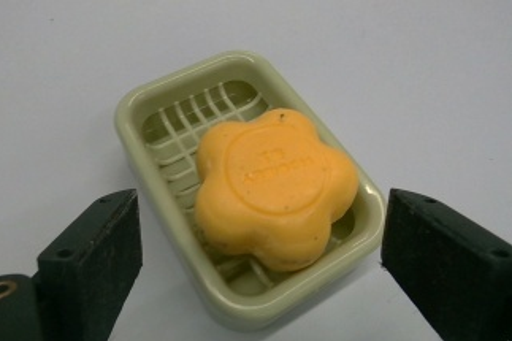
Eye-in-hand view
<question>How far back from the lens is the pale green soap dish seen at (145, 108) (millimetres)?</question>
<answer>Around 169 mm.</answer>
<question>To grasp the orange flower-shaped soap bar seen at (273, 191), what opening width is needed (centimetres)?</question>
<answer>Around 6.2 cm.</answer>
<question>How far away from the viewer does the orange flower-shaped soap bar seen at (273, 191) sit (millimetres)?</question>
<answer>Around 129 mm.</answer>
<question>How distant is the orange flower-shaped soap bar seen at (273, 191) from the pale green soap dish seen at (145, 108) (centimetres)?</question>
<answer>Around 8.1 cm.</answer>
